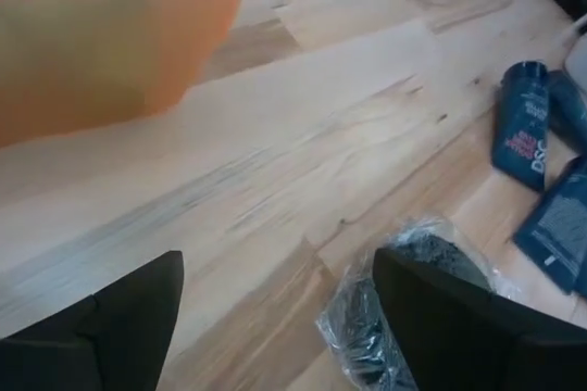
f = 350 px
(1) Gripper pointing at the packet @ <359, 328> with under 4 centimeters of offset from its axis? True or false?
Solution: False
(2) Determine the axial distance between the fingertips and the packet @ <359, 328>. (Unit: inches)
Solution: 1.0 inches
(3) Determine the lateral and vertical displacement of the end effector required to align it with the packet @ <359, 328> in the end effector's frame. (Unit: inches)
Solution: Right by 1.4 inches, down by 1.9 inches
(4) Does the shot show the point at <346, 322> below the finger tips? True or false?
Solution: True
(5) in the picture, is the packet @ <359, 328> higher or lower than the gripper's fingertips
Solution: Lower
